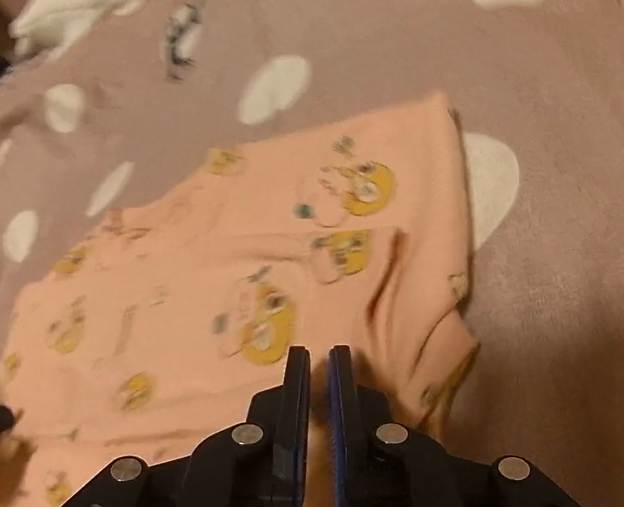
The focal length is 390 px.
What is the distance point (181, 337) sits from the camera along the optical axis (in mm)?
185

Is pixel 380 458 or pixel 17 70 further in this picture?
pixel 17 70

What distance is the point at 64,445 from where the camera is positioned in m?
0.182

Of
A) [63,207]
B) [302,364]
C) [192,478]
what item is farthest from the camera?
[63,207]

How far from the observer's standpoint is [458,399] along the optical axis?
109mm

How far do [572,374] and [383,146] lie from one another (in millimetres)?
133

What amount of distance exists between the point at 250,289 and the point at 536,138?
0.142 m

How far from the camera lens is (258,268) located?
0.180 meters

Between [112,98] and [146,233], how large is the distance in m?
0.271

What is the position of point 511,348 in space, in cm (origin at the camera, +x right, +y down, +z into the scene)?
(6.1, 2.9, 10.8)

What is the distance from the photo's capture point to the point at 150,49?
39.2 cm

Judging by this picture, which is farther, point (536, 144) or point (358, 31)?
point (358, 31)

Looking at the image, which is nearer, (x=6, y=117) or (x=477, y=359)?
(x=477, y=359)

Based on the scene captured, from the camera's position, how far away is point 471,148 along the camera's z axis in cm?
15.8

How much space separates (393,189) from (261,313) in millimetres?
78

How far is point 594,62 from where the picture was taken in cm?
14.7

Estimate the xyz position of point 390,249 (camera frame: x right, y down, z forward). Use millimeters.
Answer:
(30, -1, 149)

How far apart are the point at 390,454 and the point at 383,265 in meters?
0.084

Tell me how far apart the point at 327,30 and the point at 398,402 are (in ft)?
0.883

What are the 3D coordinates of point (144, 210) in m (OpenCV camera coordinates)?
(-0.123, -0.032, 0.271)

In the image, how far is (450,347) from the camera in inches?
4.75

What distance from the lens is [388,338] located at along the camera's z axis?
0.135 m

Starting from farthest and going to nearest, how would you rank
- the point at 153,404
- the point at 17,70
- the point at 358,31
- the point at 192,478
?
the point at 17,70 > the point at 358,31 > the point at 153,404 > the point at 192,478
